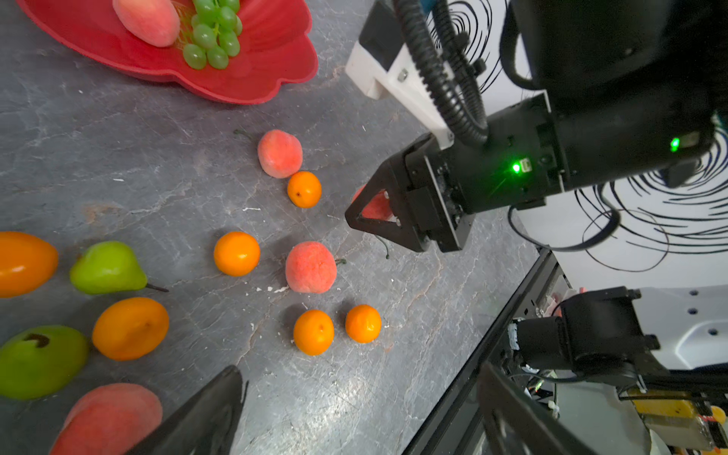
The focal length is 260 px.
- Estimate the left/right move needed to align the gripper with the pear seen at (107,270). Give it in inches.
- It's 6 inches to the left.
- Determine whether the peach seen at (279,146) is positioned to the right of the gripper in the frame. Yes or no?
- No
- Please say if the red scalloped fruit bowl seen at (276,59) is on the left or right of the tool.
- Should be left.
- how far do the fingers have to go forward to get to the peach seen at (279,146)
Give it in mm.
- That'd be 173 millimeters.
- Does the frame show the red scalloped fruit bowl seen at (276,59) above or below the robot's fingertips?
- The red scalloped fruit bowl seen at (276,59) appears above the robot's fingertips in the frame.
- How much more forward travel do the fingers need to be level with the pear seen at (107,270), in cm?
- That'd be 6 centimeters.
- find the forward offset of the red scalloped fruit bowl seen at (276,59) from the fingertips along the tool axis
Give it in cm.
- Looks like 28 centimeters.
